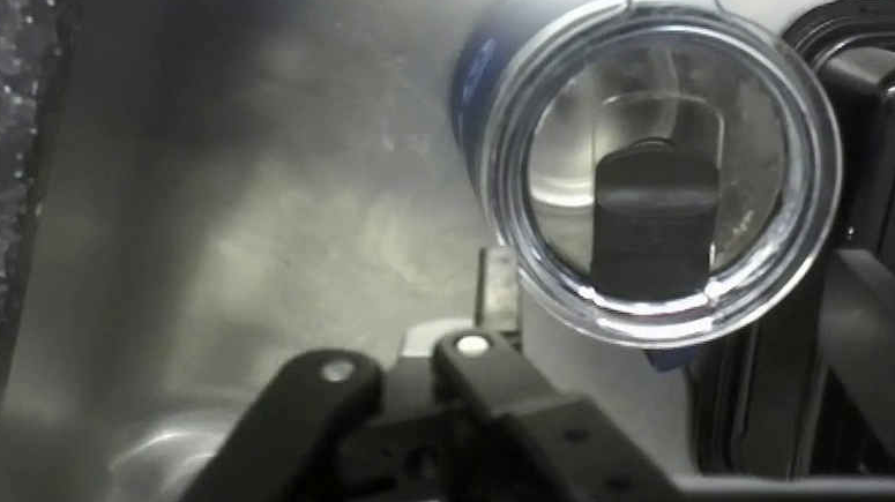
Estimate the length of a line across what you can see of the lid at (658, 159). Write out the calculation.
True size ≈ 9.5 cm
Opposite edges: (580, 16), (747, 322)
Size in pixels = √((747 - 580)² + (322 - 16)²) = 349 px
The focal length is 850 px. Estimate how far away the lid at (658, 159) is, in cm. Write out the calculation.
Depth = focal length · true size / size in pixels = 850 · 9.5 / 349 = 23.1 cm
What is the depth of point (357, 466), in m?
0.11
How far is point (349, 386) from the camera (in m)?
0.11
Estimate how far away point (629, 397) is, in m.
0.36
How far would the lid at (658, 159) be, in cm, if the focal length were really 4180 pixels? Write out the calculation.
Depth = focal length · true size / size in pixels = 4180 · 9.5 / 349 = 113.8 cm
